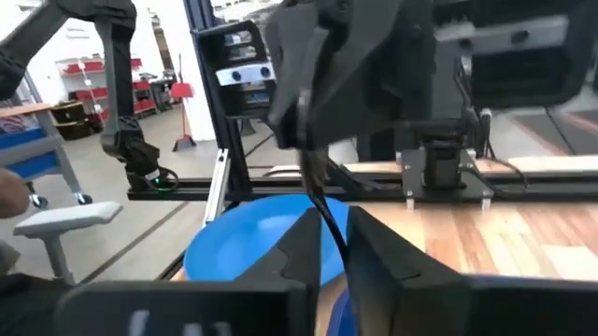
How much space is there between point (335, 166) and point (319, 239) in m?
0.467

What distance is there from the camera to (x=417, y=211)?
0.486 m

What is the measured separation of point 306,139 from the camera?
97mm

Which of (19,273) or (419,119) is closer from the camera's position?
(419,119)

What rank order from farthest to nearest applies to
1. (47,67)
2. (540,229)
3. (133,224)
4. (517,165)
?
(47,67) > (133,224) > (517,165) > (540,229)

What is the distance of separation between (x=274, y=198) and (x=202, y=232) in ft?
0.464

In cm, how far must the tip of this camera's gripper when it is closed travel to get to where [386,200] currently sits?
44.7

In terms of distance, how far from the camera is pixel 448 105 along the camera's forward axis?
14.3 centimetres

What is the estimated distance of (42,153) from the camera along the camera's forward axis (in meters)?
1.960

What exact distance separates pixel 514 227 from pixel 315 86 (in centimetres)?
43.1

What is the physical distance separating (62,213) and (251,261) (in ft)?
2.045

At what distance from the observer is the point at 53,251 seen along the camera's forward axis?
2.349 ft

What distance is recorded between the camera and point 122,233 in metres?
1.860

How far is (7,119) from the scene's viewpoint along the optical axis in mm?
1929

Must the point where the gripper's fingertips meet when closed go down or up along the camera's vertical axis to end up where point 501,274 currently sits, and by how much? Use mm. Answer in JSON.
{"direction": "down", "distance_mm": 96}

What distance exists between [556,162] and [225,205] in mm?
610

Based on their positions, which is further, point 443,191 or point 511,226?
point 443,191

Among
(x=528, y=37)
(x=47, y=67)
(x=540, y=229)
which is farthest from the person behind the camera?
(x=47, y=67)

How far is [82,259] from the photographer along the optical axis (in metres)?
1.633

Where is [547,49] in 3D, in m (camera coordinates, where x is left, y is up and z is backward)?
(-0.104, 0.052, -0.128)

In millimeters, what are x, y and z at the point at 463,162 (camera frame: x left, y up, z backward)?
(-283, 14, -530)

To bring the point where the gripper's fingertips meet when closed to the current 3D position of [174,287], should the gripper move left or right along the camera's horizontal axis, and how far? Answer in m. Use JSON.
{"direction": "left", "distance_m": 0.025}

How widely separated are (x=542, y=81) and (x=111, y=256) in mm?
1959

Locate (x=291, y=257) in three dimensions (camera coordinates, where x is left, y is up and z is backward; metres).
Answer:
(0.002, -0.019, -0.067)

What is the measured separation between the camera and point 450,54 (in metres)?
0.139

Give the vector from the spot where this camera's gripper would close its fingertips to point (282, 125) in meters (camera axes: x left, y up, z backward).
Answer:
(0.017, 0.033, 0.009)
